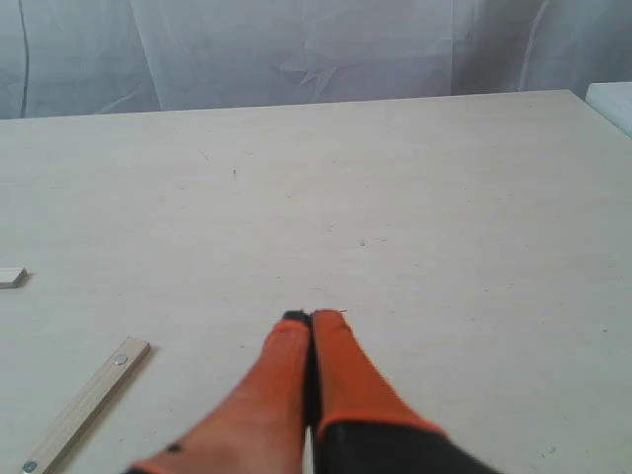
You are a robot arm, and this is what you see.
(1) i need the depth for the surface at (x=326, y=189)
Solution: 49.2cm.
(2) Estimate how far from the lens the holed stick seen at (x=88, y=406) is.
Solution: 30.3cm.
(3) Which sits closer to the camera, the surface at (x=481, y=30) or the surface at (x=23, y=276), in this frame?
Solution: The surface at (x=23, y=276).
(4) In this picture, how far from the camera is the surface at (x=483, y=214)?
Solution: 44.3cm.
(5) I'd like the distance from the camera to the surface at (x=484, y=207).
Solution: 45.1cm.
